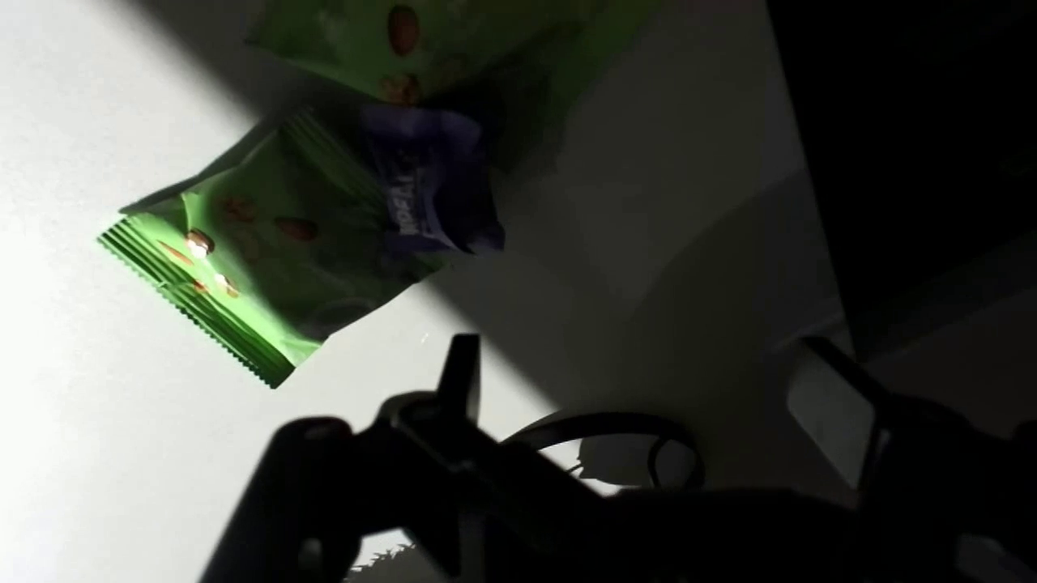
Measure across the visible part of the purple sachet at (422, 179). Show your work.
True span ≈ 3.8 cm
Endpoints: (384, 188), (487, 166)
Apparent span = √((487 - 384)² + (188 - 166)²) = 105 px
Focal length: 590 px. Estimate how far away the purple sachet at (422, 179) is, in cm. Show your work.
Distance from the camera = focal length · true span / apparent span = 590 · 3.8 / 105 = 21.4 cm
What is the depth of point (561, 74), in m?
0.214
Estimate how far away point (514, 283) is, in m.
0.286
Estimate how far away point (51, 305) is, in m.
0.242
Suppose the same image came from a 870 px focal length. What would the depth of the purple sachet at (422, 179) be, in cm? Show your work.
Distance from the camera = focal length · true span / apparent span = 870 · 3.8 / 105 = 31.5 cm
